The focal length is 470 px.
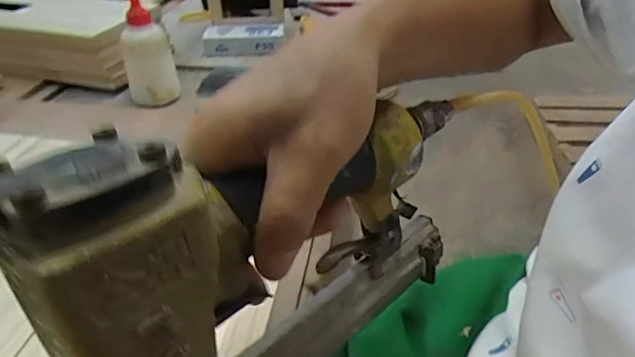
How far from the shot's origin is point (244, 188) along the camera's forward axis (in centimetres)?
18.7

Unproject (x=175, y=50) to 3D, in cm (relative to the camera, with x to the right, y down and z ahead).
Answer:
(-22.3, -20.2, 73.6)

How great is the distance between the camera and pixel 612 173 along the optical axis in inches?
8.21

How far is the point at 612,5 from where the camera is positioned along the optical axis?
0.839 ft

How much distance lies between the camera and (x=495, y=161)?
1.432m

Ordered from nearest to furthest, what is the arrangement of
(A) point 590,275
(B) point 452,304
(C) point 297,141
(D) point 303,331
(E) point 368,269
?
(C) point 297,141, (A) point 590,275, (D) point 303,331, (E) point 368,269, (B) point 452,304

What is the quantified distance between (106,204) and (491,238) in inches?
59.95

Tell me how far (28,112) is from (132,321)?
56.7 centimetres

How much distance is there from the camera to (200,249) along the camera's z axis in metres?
0.155

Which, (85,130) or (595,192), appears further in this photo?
(85,130)

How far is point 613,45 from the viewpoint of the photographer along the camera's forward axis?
26.1 centimetres

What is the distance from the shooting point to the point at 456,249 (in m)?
1.477

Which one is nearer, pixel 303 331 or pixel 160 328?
pixel 160 328

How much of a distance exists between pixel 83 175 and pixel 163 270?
0.122ft

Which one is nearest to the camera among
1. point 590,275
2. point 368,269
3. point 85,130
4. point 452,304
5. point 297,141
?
point 297,141

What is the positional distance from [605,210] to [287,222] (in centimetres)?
14.3

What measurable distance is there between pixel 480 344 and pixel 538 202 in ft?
4.594

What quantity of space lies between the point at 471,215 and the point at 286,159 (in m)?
1.381

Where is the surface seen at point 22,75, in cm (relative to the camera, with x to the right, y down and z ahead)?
(-42.7, -14.9, 67.6)

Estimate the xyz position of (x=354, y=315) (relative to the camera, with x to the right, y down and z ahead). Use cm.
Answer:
(2.1, 7.8, 26.7)

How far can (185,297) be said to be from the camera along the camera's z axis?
6.09 inches

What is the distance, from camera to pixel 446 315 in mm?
353

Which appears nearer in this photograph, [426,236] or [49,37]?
[426,236]
